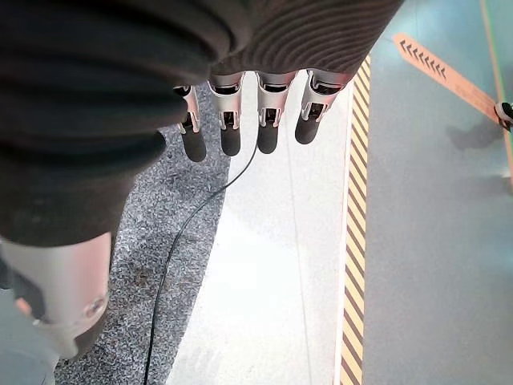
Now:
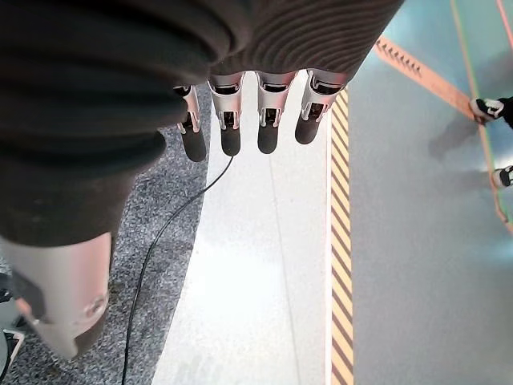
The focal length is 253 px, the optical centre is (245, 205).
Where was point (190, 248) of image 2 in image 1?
[211, 240]
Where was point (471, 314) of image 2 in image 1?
[484, 319]
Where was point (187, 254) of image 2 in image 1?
[209, 246]
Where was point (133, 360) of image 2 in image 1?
[158, 339]
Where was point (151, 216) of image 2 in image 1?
[177, 209]
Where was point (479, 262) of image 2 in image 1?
[496, 269]
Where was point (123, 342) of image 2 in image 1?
[149, 323]
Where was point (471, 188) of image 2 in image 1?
[492, 194]
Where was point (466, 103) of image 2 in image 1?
[492, 106]
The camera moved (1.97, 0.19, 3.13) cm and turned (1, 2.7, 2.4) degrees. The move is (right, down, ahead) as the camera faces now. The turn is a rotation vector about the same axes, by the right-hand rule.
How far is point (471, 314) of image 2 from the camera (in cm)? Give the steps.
In image 1: (484, 319)
Lens distortion: small
Corrected for the turn = (484, 319) rotated by (-1, -2.7, -2.4) degrees = (468, 310)
Shift in y = 310 - 314 = -4 px, too small to triangulate
Estimated depth ≈ 104.9 cm
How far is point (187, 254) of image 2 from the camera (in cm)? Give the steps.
In image 1: (209, 246)
Lens distortion: small
Corrected for the turn = (209, 246) rotated by (-1, -2.7, -2.4) degrees = (198, 253)
Shift in x = 198 - 187 = 11 px
Pixels from centre = 198 - 245 = -47 px
Depth = (focal length × move right - pixels from centre × move ahead) / shift = (253 × 1.97 - (-47) × 3.13) / 11 = (498.41 - (-147.11)) / 11 = 645.52 / 11 = 58.7 cm
